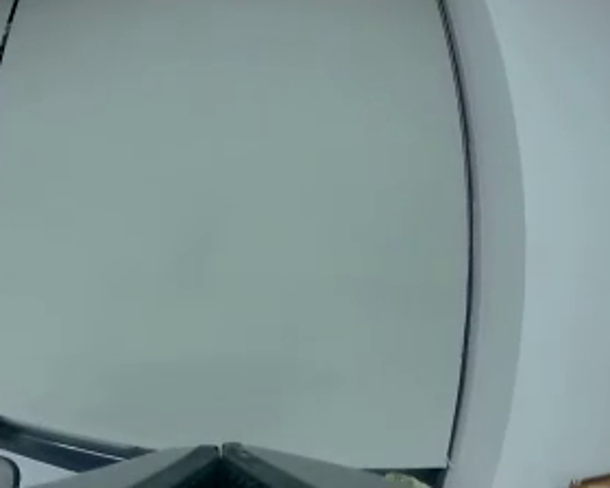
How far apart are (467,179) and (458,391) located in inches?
23.35

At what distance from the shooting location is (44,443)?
0.879 m

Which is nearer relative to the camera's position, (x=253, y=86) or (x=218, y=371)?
(x=218, y=371)

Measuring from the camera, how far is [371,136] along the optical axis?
0.937 meters

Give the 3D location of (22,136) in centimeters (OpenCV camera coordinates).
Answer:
(-94.2, -41.9, 85.6)

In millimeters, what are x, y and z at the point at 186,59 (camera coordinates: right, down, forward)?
(-336, -583, 921)

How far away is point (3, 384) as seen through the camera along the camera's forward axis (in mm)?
759

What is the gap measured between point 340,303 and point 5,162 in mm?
1220

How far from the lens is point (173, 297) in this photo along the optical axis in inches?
33.37

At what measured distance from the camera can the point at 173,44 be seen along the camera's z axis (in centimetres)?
92.3

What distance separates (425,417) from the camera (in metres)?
0.876

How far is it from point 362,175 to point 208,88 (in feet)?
1.681

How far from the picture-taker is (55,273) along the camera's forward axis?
2.694ft

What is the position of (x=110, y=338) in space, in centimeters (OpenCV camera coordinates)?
(-56.5, 27.5, 81.7)

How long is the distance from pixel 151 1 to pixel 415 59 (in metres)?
0.878

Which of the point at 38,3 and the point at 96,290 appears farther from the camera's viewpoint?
the point at 38,3

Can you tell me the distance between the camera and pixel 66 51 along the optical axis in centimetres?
89.8

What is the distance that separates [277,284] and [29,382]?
0.905 metres

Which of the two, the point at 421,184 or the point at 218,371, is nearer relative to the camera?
the point at 218,371

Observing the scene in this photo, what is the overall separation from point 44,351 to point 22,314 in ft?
0.498

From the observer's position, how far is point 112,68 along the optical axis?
0.902 metres
